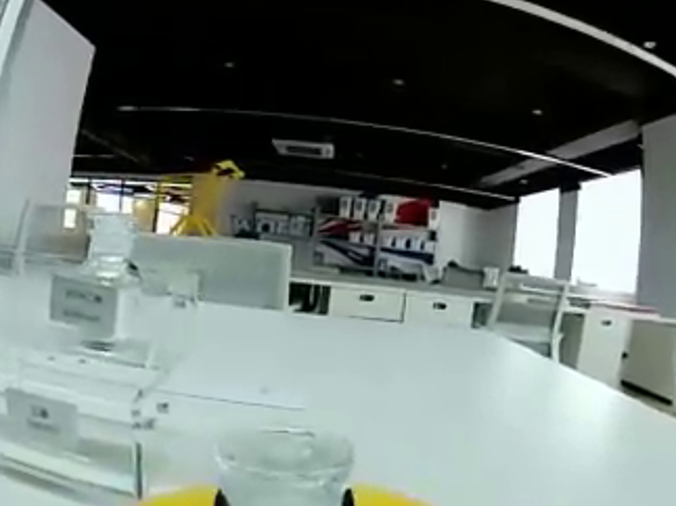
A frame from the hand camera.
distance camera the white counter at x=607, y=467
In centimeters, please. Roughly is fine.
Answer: 28 centimeters.
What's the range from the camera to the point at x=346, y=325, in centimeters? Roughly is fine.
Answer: 92 centimeters.
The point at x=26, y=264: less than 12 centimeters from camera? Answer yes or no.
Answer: No.
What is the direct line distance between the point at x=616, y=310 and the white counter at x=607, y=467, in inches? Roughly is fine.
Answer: 109 inches.
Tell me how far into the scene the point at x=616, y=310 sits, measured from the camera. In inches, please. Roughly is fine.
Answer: 98 inches.
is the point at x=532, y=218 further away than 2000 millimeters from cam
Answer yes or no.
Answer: Yes.
